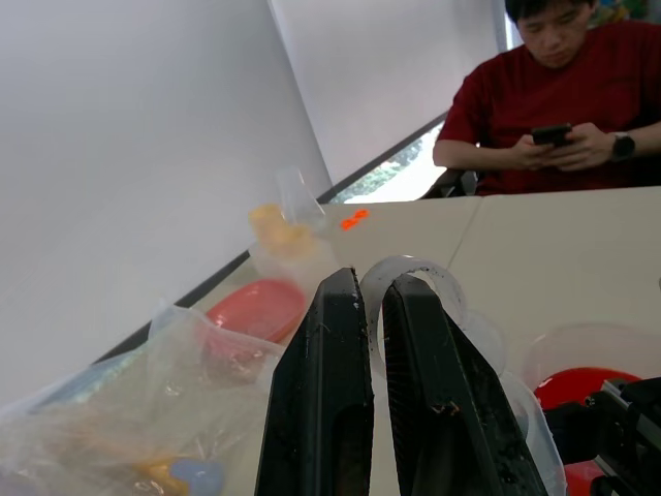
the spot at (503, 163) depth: 102.3 centimeters
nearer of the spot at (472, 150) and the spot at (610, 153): the spot at (610, 153)
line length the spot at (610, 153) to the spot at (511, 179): 21.3 centimeters
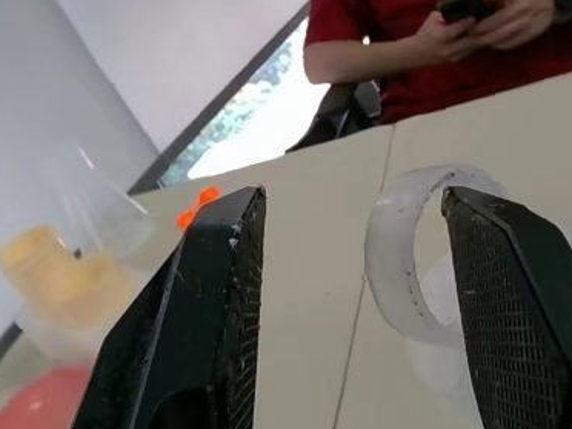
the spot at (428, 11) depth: 100.9 centimeters
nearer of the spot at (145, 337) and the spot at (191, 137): the spot at (145, 337)
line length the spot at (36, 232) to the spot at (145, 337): 50.3 centimeters
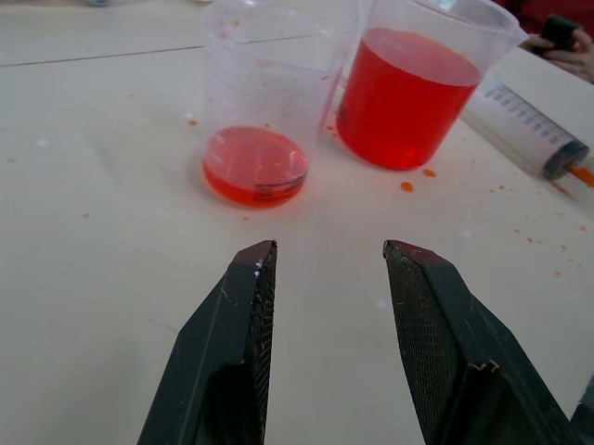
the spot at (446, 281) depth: 7.3 centimeters
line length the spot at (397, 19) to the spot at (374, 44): 2.2 centimeters
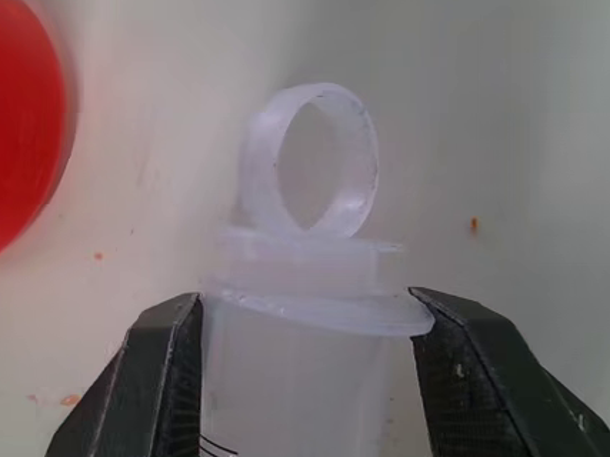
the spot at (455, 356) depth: 7.9 centimeters
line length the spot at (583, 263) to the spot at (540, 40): 4.4 centimeters
